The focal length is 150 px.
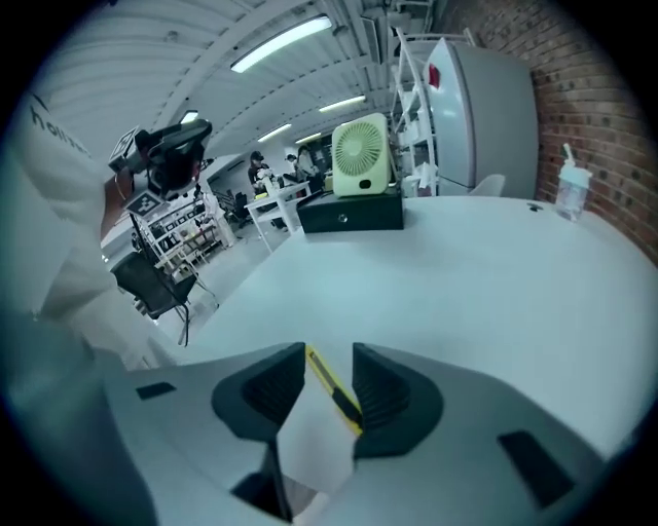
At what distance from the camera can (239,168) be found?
485.2 centimetres

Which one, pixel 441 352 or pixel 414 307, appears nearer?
pixel 441 352

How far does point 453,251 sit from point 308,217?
30.5 cm

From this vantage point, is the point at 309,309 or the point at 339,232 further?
the point at 339,232

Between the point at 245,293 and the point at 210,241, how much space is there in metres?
4.258

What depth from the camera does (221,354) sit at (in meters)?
0.163

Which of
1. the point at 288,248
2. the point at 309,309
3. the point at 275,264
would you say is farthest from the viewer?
the point at 288,248

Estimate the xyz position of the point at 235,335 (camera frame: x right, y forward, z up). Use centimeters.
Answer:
(-13.1, 18.7, -9.8)

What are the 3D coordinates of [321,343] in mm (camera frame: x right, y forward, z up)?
(-9, 152, -82)

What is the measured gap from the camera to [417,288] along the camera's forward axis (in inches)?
6.82

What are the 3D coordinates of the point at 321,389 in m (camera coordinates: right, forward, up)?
(-0.008, 0.114, -0.109)

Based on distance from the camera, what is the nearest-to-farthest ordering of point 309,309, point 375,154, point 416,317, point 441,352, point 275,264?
point 441,352
point 416,317
point 309,309
point 375,154
point 275,264

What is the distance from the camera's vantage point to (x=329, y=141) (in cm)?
489.3

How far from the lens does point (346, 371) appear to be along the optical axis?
0.122 m

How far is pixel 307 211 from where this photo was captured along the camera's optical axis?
1.157 ft

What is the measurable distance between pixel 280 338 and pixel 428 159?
7.302ft

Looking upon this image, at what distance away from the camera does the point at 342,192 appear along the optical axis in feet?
1.052

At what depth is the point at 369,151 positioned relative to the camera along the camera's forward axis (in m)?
0.251

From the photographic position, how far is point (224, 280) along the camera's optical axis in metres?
2.223

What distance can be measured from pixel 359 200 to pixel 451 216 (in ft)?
0.714

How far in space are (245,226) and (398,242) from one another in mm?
5678

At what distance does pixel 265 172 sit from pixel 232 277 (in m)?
1.631

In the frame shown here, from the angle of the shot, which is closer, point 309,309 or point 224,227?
point 309,309
